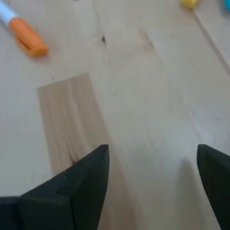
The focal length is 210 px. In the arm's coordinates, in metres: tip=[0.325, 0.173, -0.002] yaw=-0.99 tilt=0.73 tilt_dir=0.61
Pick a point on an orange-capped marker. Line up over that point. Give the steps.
Orange-capped marker: at (18, 29)
Spot straight below the gripper: (152, 157)
Error right in the image ≈ -0.096 m
Error up in the image ≈ 0.094 m
Image right, in the arm's axes = (cos(yaw), sin(yaw)) = (cos(-0.99), sin(-0.99)) = (0.549, -0.836)
Image up, in the arm's axes = (-sin(yaw), cos(yaw)) = (0.836, 0.549)
Move = error right * image right + error up * image up = -0.096 * (0.549, -0.836) + 0.094 * (0.836, 0.549) = (0.026, 0.132) m
New position = tip + move = (0.325, 0.173) + (0.026, 0.132) = (0.351, 0.305) m
Distance to move = sqrt(0.026^2 + 0.132^2) = 0.135 m
Lined up before moving (within 0.02 m)? 0.135 >= 0.02, so no
